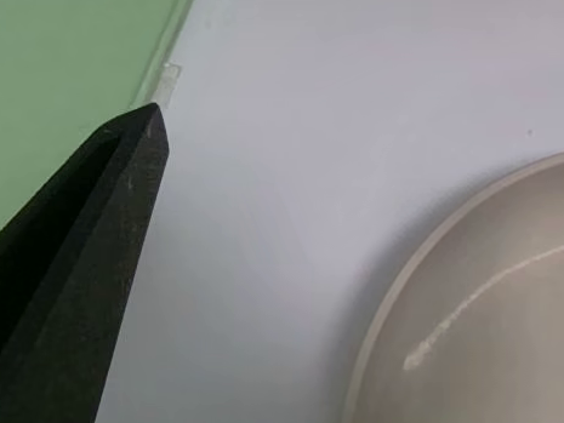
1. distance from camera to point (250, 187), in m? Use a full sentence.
From the viewpoint of this photo, point (250, 187) is 0.267 m away.
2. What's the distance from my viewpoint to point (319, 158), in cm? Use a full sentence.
Looking through the camera, point (319, 158) is about 27.3 cm away.
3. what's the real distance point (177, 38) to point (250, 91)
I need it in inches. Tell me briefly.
Straight-line distance, point (177, 38) to point (250, 91): 1.4 in.
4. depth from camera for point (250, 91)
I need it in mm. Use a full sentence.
Point (250, 91) has a depth from the camera of 286 mm.
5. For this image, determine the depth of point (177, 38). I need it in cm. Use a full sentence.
Along the camera's viewing axis, point (177, 38) is 29.6 cm out.
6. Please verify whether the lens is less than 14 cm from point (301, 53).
Nope
